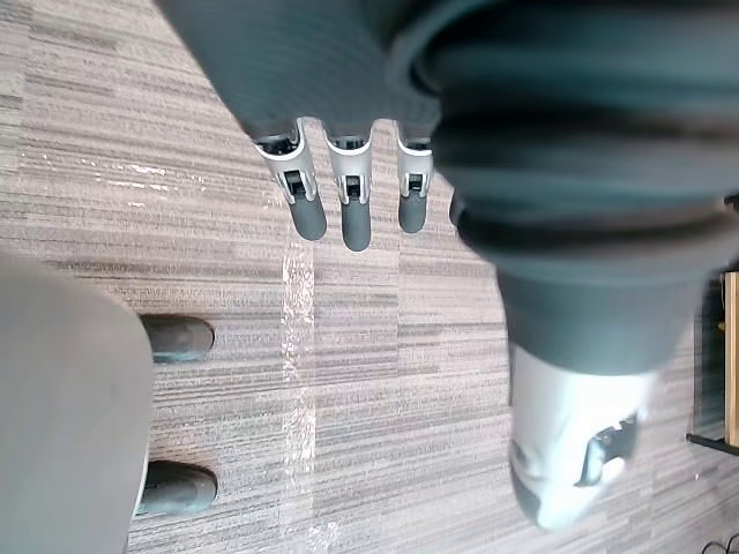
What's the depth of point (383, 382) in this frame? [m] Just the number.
0.611
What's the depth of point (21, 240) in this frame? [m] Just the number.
0.414
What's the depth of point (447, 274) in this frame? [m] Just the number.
0.668
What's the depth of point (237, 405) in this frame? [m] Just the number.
0.509
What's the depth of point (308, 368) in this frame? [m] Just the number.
0.554
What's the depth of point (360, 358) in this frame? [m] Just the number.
0.592
